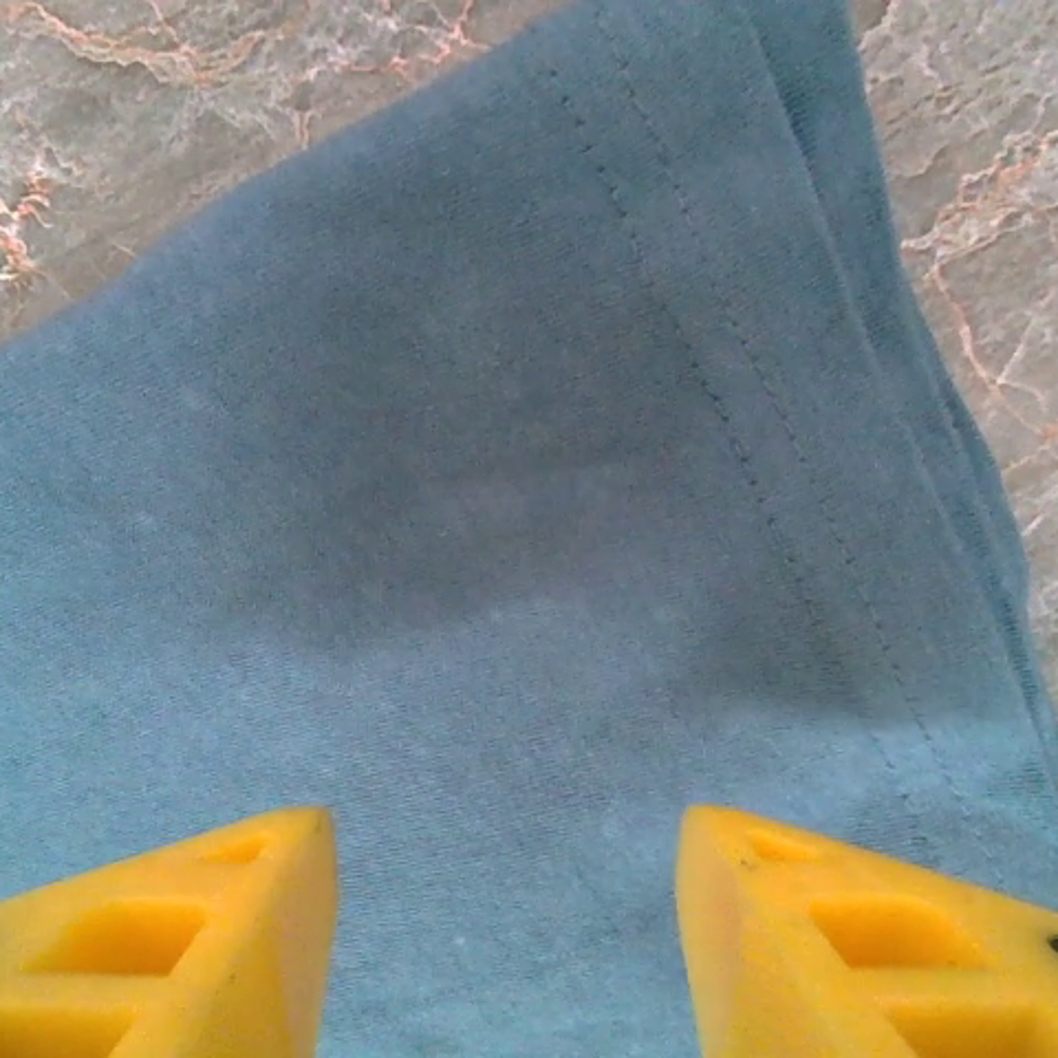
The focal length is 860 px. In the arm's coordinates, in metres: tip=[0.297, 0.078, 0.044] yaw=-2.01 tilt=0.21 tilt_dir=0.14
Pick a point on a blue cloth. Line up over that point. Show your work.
Blue cloth: pixel (510, 494)
Spot straight below the gripper: (528, 723)
Gap right in the picture ≈ -0.003 m
Gap up in the picture ≈ 0.033 m
Picture right, in the arm's axes = (cos(yaw), sin(yaw)) = (cos(-2.01), sin(-2.01)) = (-0.425, -0.905)
Picture up, in the arm's axes = (-sin(yaw), cos(yaw)) = (0.905, -0.425)
Move = gap right · picture right + gap up · picture up = -0.003 · (-0.425, -0.905) + 0.033 · (0.905, -0.425) = (0.031, -0.011) m
Target = tip + move = (0.297, 0.078) + (0.031, -0.011) = (0.328, 0.067) m
Length of the move = √(0.031² + (-0.011)²) = 0.033 m
Lined up before moving (within 0.02 m)? 0.033 ≥ 0.02, so no
